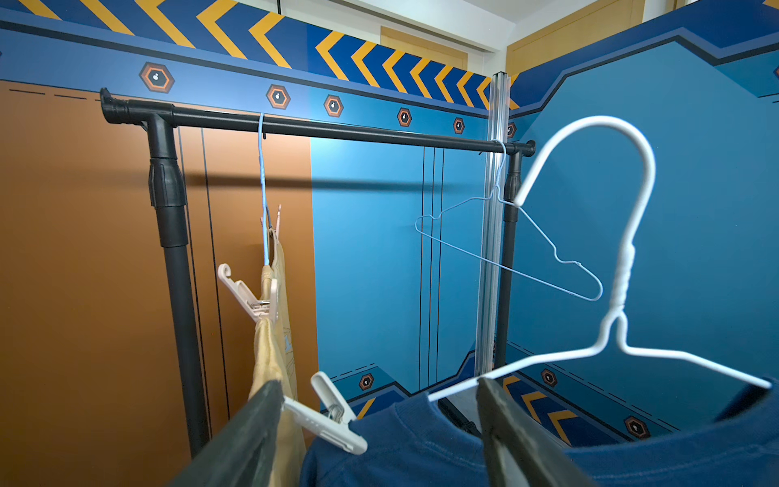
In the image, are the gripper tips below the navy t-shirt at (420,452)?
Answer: no
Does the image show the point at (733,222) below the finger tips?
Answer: no
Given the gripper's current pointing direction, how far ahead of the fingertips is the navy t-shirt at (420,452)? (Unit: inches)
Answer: 1.5
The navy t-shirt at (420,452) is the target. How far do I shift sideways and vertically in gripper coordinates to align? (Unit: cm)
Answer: 2.5 right; 10.8 down
